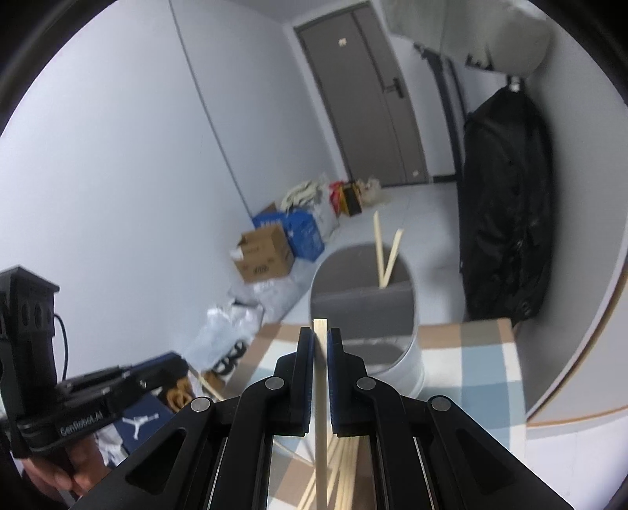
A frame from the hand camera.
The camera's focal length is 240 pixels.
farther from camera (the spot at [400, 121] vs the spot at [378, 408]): The spot at [400, 121]
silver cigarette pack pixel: Not found
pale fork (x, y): Pale fork not visible
